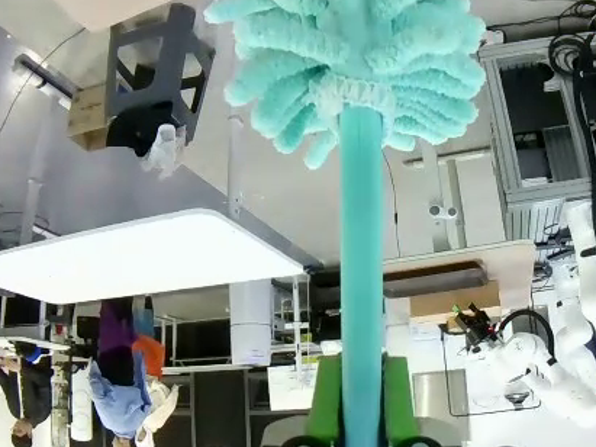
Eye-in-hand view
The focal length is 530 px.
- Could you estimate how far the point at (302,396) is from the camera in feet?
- ~16.5 ft.
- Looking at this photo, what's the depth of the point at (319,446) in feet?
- ~0.3 ft.
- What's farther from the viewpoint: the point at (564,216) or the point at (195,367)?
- The point at (195,367).
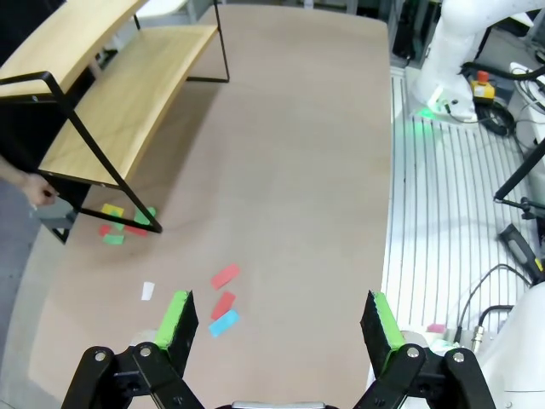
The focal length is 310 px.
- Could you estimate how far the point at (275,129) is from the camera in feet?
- ~2.1 ft.
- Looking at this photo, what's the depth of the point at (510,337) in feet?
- ~0.9 ft.
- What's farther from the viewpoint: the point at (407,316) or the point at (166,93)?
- The point at (407,316).
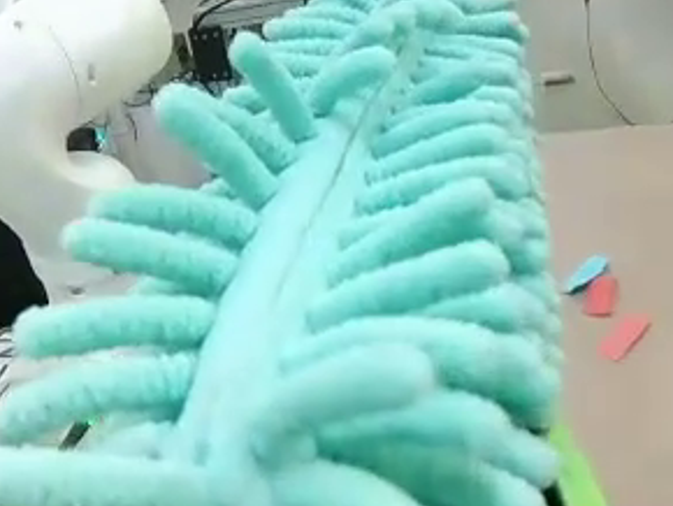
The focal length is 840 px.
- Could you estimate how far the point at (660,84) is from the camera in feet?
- ~10.0 ft.
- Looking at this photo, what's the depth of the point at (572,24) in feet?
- ~12.0 ft.
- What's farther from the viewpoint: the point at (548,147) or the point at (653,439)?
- The point at (548,147).
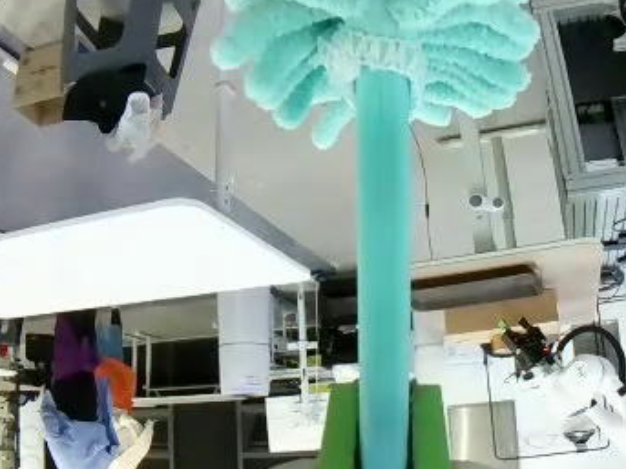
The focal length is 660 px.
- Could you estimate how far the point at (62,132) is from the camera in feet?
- ~9.2 ft.
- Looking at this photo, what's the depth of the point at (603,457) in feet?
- ~17.4 ft.
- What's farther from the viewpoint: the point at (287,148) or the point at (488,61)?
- The point at (287,148).
